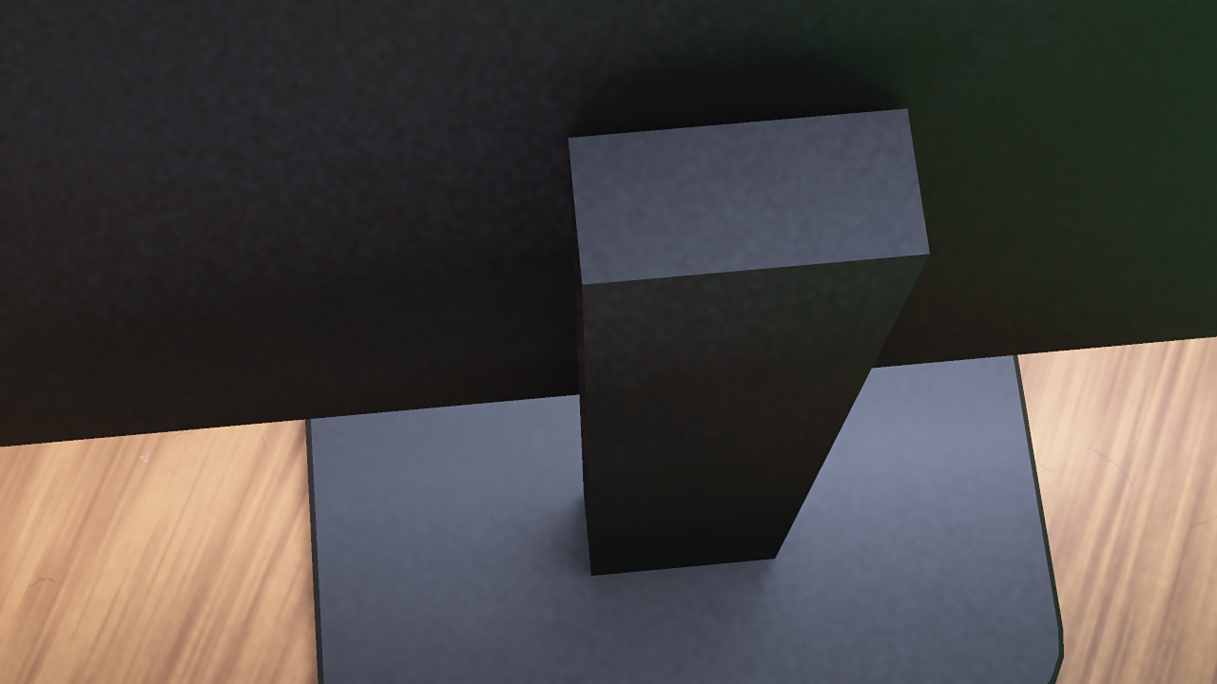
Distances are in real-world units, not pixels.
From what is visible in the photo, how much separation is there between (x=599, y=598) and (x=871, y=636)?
81 millimetres

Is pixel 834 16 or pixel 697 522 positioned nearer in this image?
pixel 834 16

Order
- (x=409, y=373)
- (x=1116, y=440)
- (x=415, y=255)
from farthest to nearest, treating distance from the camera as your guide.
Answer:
(x=1116, y=440)
(x=409, y=373)
(x=415, y=255)

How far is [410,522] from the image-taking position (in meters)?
0.552

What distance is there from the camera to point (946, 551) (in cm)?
55.0

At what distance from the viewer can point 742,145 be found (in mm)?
296

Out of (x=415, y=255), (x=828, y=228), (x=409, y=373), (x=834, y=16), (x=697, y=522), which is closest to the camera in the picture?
(x=834, y=16)

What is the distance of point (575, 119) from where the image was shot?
29.3cm

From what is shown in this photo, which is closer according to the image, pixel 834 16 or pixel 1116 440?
pixel 834 16

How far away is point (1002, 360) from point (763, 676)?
0.123 meters

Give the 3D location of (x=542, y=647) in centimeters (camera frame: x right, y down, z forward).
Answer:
(-1.9, 9.0, 54.1)

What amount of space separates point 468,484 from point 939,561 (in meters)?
0.143

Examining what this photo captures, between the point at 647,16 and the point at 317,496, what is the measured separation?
1.052ft

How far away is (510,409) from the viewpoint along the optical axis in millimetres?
562

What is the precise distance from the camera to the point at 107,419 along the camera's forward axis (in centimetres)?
43.3

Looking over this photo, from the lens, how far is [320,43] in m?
0.260

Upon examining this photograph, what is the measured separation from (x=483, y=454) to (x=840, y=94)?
0.284 metres

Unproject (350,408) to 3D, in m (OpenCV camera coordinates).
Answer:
(-0.062, 0.016, 0.444)

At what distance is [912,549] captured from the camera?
0.550 meters

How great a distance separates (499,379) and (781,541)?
127 mm

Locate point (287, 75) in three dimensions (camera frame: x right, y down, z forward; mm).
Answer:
(-47, -39, 268)

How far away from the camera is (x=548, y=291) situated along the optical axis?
0.374m
